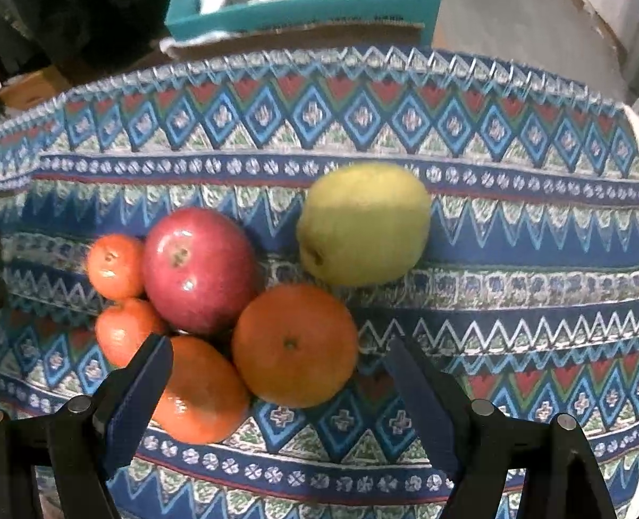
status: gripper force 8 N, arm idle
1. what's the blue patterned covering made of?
It seems to be made of woven or printed fabric.
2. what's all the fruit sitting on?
The fruit is sitting on a patterned cloth.
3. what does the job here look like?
It looks like the gripper is about to pick up or sort fruit.
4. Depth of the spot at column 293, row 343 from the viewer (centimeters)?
14.8 cm
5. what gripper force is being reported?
8 N
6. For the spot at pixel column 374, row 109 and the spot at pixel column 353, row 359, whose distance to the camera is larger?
the spot at pixel column 374, row 109
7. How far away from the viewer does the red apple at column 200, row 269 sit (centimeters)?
15.8 cm
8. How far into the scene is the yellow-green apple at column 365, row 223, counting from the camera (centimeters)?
15.7 cm
